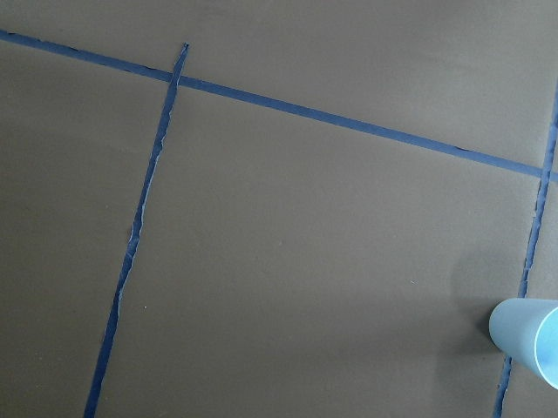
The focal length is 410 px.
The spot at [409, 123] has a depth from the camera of 42.4cm.
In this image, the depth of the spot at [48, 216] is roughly 38.9cm.
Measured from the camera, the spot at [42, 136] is 39.2cm away.
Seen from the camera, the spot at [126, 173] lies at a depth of 39.7cm.
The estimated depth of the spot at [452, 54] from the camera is 43.2cm.
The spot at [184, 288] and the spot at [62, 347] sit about 12.6cm from each other.
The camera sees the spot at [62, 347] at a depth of 38.4cm.
